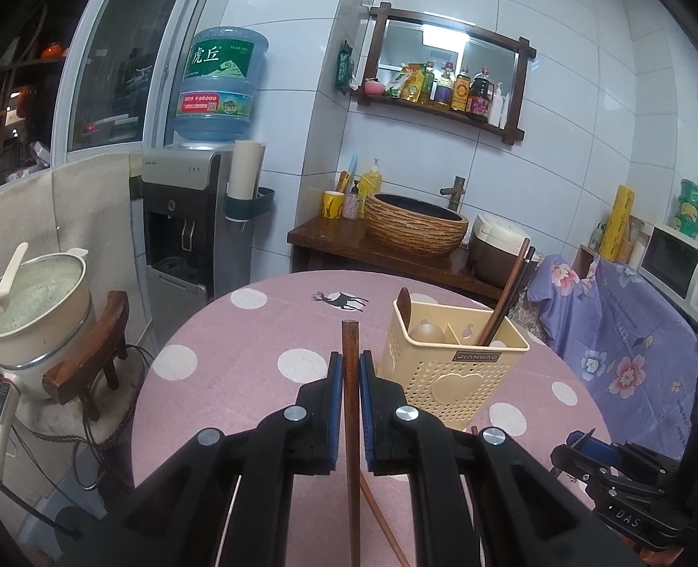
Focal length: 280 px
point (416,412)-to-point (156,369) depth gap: 225 mm
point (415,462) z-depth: 62 mm
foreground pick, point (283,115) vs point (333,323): point (333,323)
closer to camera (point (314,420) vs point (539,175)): point (314,420)
